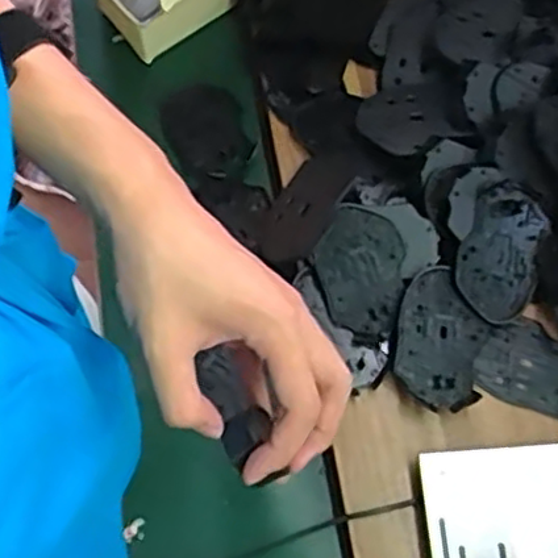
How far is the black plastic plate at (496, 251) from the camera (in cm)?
68.9
